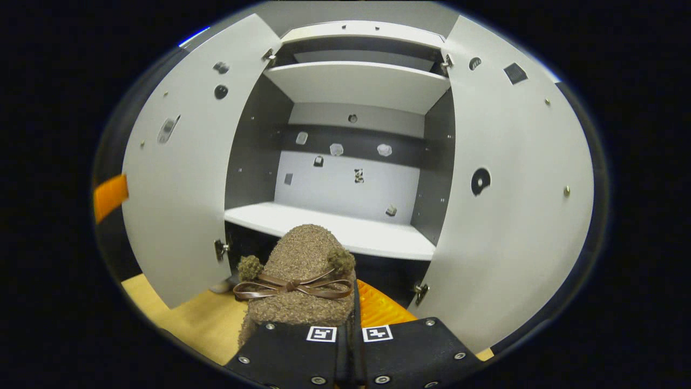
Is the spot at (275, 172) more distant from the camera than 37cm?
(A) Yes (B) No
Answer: A
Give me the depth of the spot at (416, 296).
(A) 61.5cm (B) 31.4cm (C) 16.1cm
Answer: B
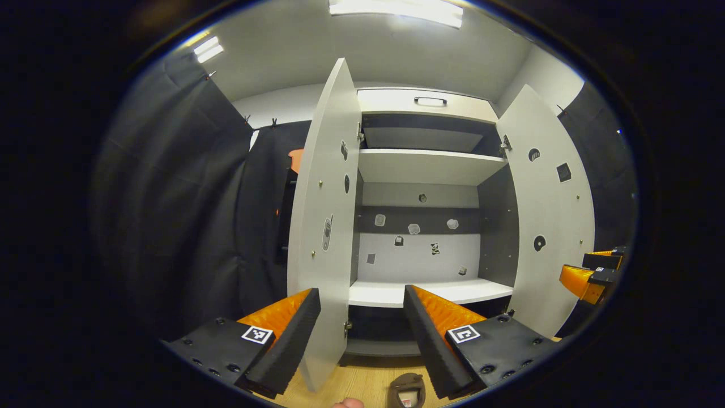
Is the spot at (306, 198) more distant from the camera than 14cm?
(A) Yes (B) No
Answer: A
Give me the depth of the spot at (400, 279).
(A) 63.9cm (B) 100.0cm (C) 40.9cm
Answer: A
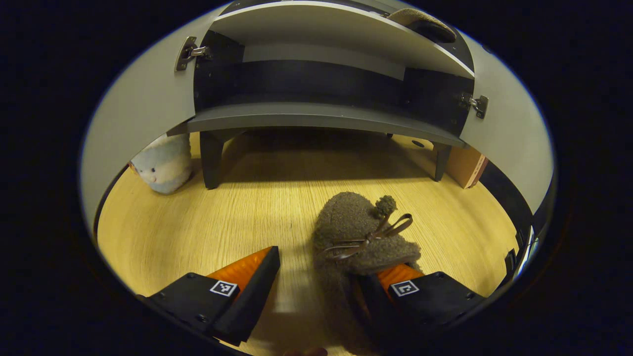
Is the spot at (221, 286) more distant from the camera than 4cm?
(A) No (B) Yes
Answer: B
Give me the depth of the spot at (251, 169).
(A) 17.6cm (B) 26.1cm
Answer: B
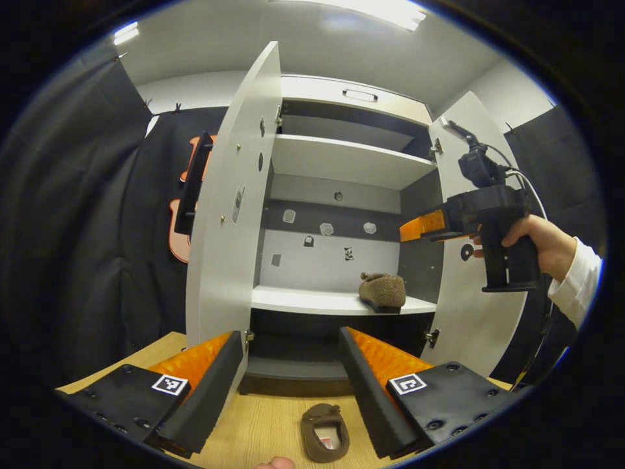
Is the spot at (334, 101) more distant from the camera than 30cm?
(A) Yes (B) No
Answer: A
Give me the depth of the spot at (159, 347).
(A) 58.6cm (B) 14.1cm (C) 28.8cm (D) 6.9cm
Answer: A
